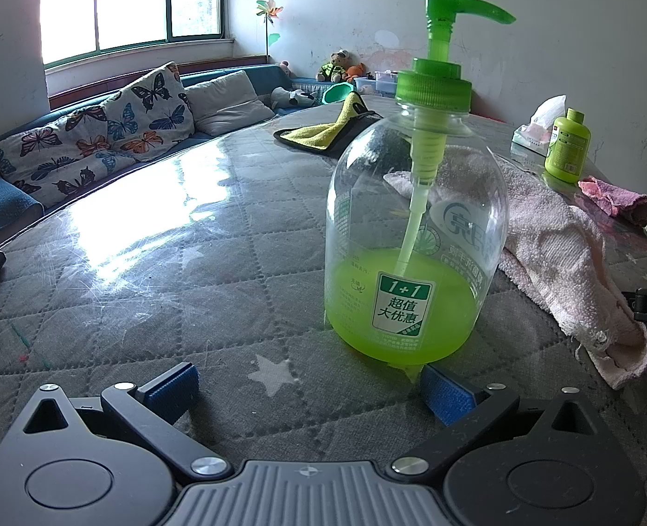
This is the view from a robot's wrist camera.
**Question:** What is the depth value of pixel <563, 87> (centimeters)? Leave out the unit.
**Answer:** 167.9

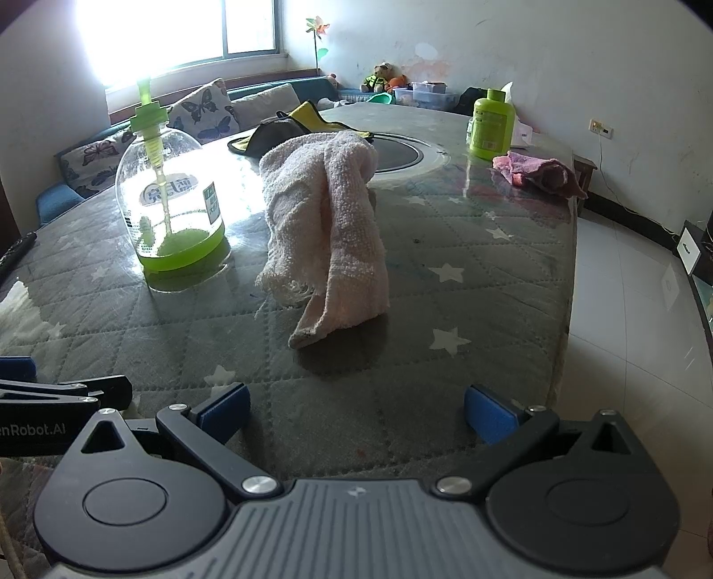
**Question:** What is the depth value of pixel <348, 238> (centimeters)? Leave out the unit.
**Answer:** 17.9

